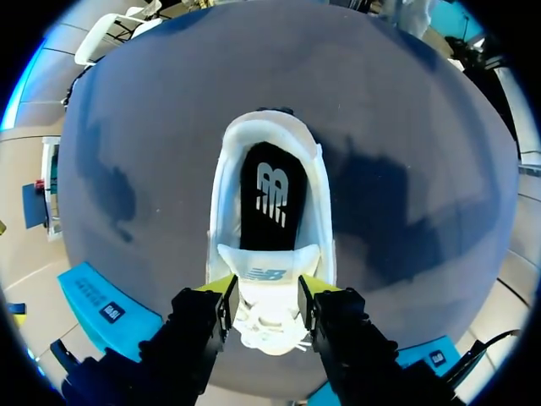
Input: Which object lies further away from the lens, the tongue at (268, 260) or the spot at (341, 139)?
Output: The spot at (341, 139).
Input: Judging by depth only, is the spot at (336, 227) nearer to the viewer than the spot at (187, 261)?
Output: Yes.
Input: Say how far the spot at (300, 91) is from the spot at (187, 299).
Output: 227 millimeters.
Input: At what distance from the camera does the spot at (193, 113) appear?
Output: 201 millimeters.
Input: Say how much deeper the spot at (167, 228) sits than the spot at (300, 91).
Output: 56 millimeters.
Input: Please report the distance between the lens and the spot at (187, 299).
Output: 77 millimeters.
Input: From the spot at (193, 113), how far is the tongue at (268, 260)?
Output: 207 millimeters.
